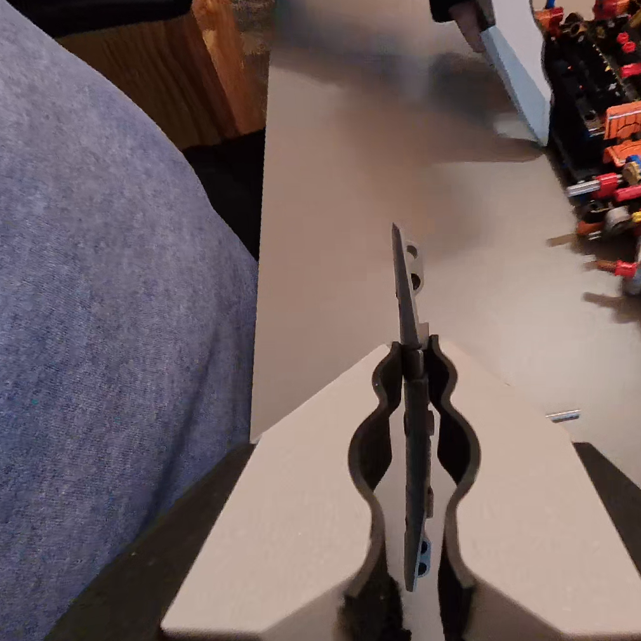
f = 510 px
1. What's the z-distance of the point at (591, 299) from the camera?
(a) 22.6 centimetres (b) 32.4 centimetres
(a) 22.6 centimetres
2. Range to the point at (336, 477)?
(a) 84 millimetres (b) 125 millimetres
(a) 84 millimetres
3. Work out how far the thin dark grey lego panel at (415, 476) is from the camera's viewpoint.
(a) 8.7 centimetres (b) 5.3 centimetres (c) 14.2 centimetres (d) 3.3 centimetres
(c) 14.2 centimetres
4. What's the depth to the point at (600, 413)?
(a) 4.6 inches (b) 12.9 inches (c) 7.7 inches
(c) 7.7 inches
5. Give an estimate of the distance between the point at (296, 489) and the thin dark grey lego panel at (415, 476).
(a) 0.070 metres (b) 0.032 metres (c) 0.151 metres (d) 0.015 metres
(a) 0.070 metres
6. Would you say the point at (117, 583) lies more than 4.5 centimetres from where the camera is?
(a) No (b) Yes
(b) Yes
